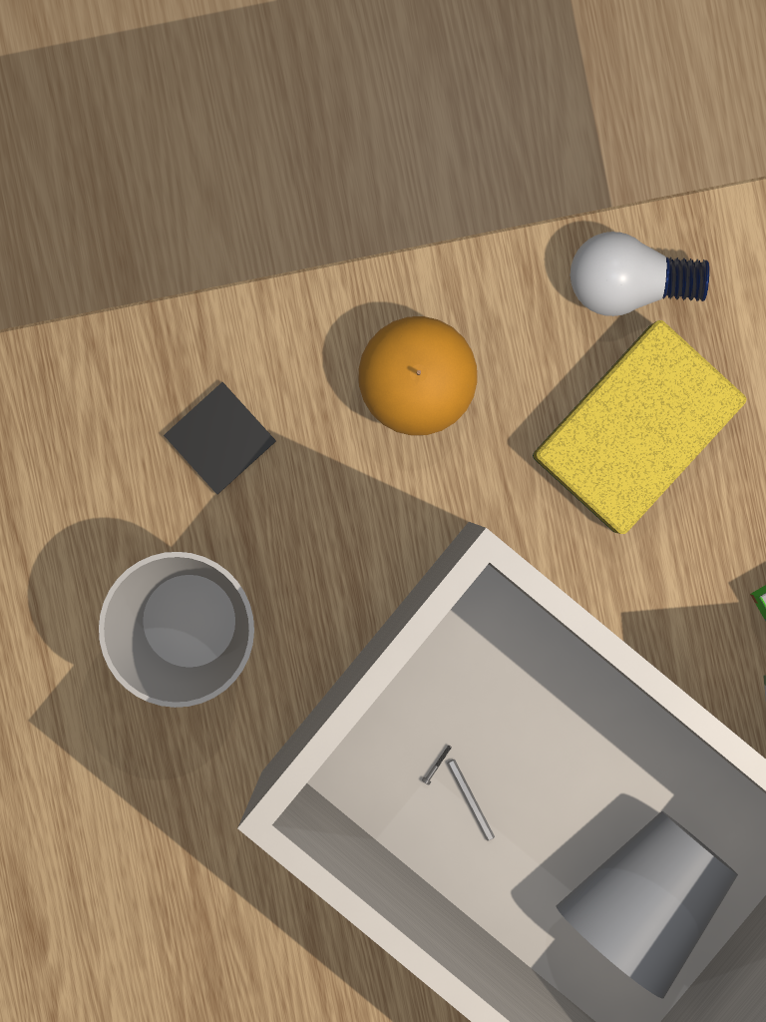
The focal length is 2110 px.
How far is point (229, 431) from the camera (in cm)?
129.4
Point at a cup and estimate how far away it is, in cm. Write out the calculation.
Location: (176, 629)
Edges: (121, 574), (231, 684)
Size in pixels = sqrt((231 - 121)^2 + (684 - 574)^2) = 156 px
Physical size ≈ 8.9 cm
Distance = focal length * physical size / size in pixels = 2110 * 8.9 / 156 = 120.4 cm
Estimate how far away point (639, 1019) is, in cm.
130.1
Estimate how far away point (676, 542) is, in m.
1.301
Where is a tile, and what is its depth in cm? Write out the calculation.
Location: (219, 438)
Edges: (192, 408), (246, 467)
Size in pixels = sqrt((246 - 192)^2 + (467 - 408)^2) = 80 px
Physical size ≈ 4.9 cm
Distance = focal length * physical size / size in pixels = 2110 * 4.9 / 80 = 129.2 cm
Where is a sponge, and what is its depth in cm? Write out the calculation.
Location: (639, 427)
Edges: (575, 497), (703, 357)
Size in pixels = sqrt((703 - 575)^2 + (497 - 357)^2) = 190 px
Physical size ≈ 11.3 cm
Distance = focal length * physical size / size in pixels = 2110 * 11.3 / 190 = 125.5 cm
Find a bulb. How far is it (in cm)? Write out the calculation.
Location: (631, 274)
Edges: (571, 273), (708, 273)
Size in pixels = 708 - 571 = 137 px
Physical size ≈ 8.3 cm
Distance = focal length * physical size / size in pixels = 2110 * 8.3 / 137 = 127.8 cm
